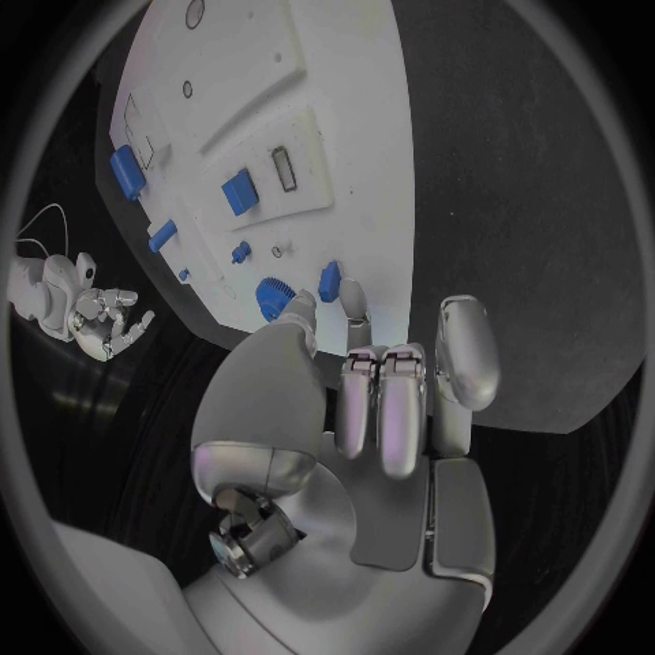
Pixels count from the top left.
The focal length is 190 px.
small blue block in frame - yes
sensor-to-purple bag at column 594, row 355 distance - no purple bag in view
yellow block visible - no
